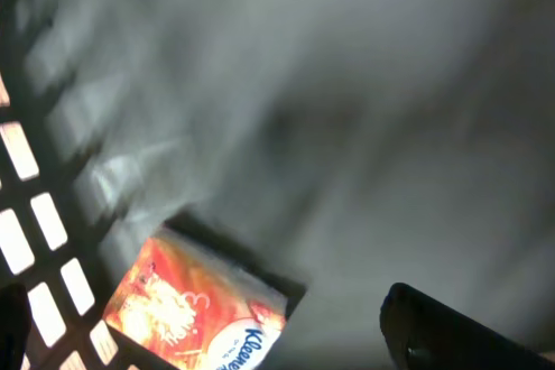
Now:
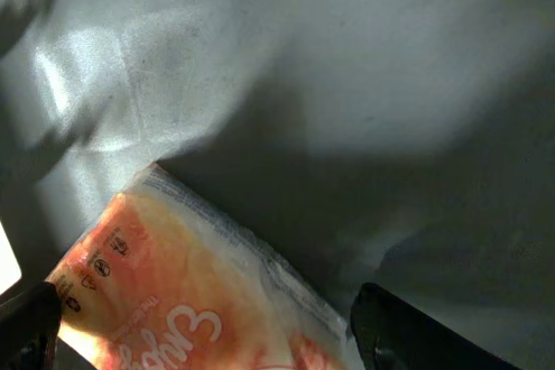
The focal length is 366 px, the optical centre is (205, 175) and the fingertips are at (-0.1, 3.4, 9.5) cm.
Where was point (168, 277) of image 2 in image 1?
[178, 278]
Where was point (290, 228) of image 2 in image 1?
[244, 248]
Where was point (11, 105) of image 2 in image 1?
[81, 203]
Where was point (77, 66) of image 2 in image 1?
[116, 177]
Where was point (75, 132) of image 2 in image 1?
[117, 212]
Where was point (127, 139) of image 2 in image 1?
[146, 212]
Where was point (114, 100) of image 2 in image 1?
[137, 192]
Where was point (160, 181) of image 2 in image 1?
[168, 230]
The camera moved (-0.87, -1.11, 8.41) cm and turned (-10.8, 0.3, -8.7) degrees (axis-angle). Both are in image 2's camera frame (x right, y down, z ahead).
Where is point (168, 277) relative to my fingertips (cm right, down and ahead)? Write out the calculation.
Same point in image 1: (178, 278)
Lens distortion: small
Corrected for the turn = (178, 278) rotated by (10.8, -0.3, 8.7) degrees = (167, 202)
Disparity in y = 202 - 277 = -75 px
Pixels from centre = 202 - 175 = 27 px
Depth = (focal length * move down - pixels from centre * move ahead) / disparity = (366 * (-1.11) - 27 * 8.41) / (-75) = (-406.26 - 227.07) / (-75) = -633.33 / (-75) = 8.4 cm
Right of the camera = (x - centre x) * depth / focal length = (168 - 205) * 8.4 / 366 = -0.8 cm
Down from the camera = (y - centre y) * depth / focal length = (277 - 175) * 8.4 / 366 = 2.3 cm
From the fingertips = (right, down, depth) - fingertips = (-0.8, 2.3, 8.4) - (-0.1, 3.4, 9.5) = (-0.7, -1.1, -1.1) cm
Would the fingertips close on that exact spot? maybe
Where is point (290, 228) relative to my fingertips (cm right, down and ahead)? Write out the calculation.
Same point in image 1: (244, 248)
Lens distortion: small
Corrected for the turn = (244, 248) rotated by (10.8, -0.3, 8.7) degrees = (235, 183)
Disparity in x = 235 - 290 = -55 px
Pixels from centre = 235 - 205 = 30 px
Depth = (focal length * move right - pixels from centre * move ahead) / disparity = (366 * (-0.87) - 30 * 8.41) / (-55) = (-318.42 - 252.3) / (-55) = -570.72 / (-55) = 10.4 cm
Right of the camera = (x - centre x) * depth / focal length = (290 - 205) * 10.4 / 366 = 2.4 cm
Down from the camera = (y - centre y) * depth / focal length = (228 - 175) * 10.4 / 366 = 1.5 cm
From the fingertips = (right, down, depth) - fingertips = (2.4, 1.5, 10.4) - (-0.1, 3.4, 9.5) = (2.5, -1.9, 0.9) cm
Would the fingertips close on that exact spot? no
